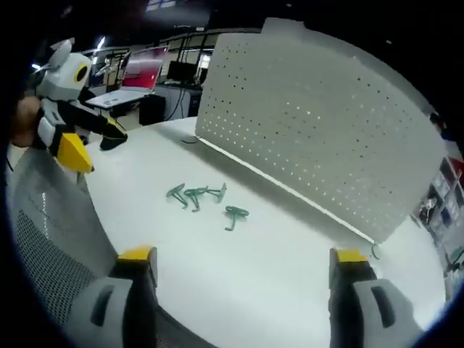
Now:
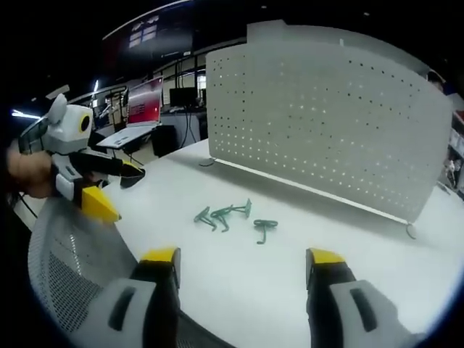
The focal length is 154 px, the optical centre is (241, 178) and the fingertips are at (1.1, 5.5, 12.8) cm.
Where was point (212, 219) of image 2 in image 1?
[185, 197]
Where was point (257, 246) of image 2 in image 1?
[225, 232]
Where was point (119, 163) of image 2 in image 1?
[104, 121]
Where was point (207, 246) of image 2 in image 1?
[177, 224]
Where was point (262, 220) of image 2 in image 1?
[234, 207]
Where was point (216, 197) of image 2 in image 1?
[192, 176]
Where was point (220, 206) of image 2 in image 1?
[194, 186]
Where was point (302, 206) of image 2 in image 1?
[274, 202]
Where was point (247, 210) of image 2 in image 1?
[221, 195]
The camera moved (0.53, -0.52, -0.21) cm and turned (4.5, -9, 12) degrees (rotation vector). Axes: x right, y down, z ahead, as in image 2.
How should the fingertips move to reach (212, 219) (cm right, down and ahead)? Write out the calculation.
In image 1: (185, 197)
Lens distortion: small
Without the rotation = (185, 197) rotated by (-4.5, 9, -12) degrees = (217, 217)
Disparity in x = 217 − 212 = 5 px, too small to triangulate
Estimated depth ≈ 29.4 cm
Right of the camera ≈ -5.7 cm
Down from the camera ≈ 8.2 cm
From the fingertips = (right, down, depth) − fingertips = (-5.7, 8.2, 29.4) − (1.1, 5.5, 12.8) = (-6.8, 2.7, 16.6) cm
Between the fingers? no
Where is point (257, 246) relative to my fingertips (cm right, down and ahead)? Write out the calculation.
In image 1: (225, 232)
Lens distortion: small
Without the rotation = (225, 232) rotated by (-4.5, 9, -12) degrees = (262, 246)
Disparity in x = 262 − 257 = 5 px, too small to triangulate
Estimated depth ≈ 24.0 cm
Right of the camera ≈ 2.8 cm
Down from the camera ≈ 11.5 cm
From the fingertips = (right, down, depth) − fingertips = (2.8, 11.5, 24.0) − (1.1, 5.5, 12.8) = (1.7, 6.0, 11.2) cm
Between the fingers? no
